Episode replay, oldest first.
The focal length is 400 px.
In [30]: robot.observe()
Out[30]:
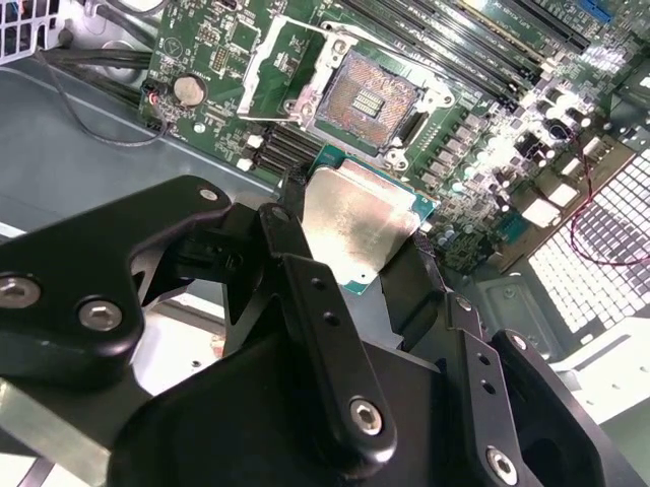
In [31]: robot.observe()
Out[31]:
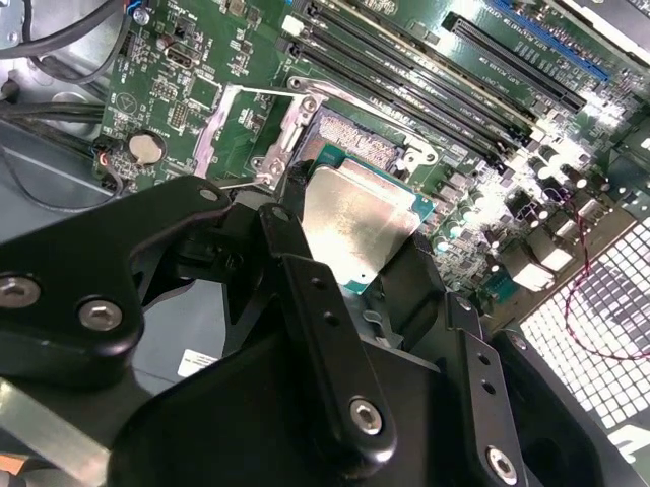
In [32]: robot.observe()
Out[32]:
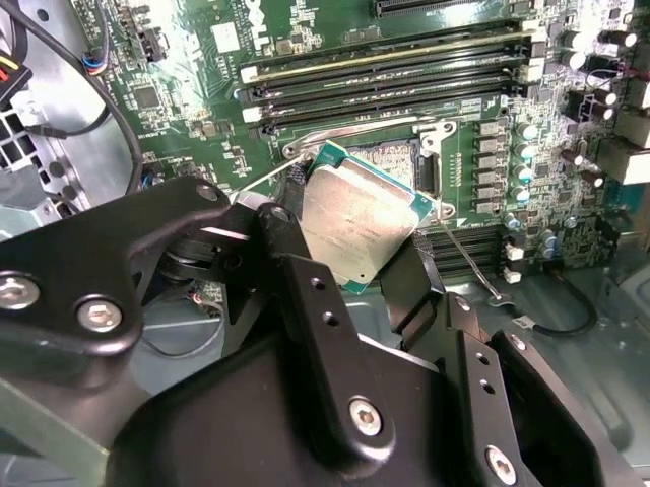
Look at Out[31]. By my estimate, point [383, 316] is 31.1 centimeters from the camera.
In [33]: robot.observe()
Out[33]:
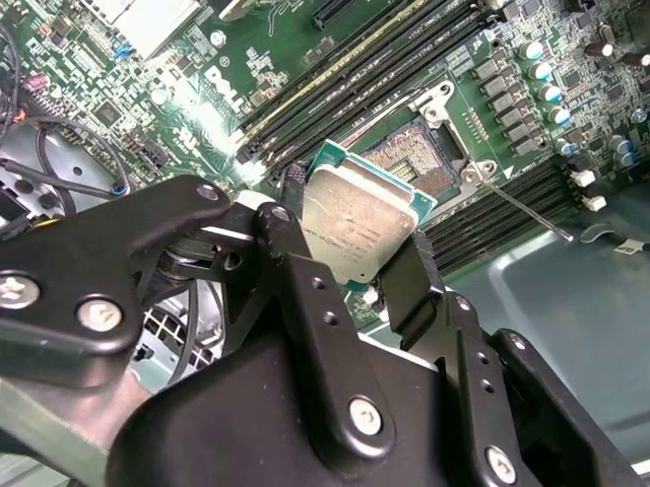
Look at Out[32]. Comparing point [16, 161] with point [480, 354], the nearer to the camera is point [480, 354].
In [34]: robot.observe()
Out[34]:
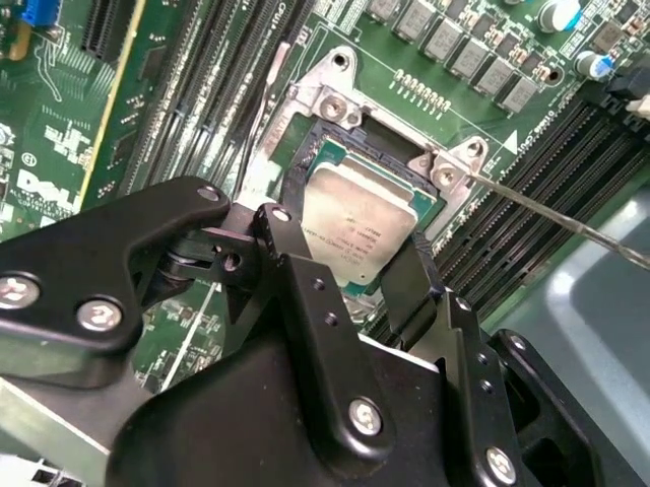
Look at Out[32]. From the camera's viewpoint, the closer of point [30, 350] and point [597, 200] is point [30, 350].
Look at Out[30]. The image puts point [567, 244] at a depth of 28.1 centimeters.
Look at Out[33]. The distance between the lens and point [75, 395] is 5.9 centimeters.
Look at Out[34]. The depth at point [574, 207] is 15.3 centimeters.
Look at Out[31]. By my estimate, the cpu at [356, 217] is 14.7 centimeters from the camera.
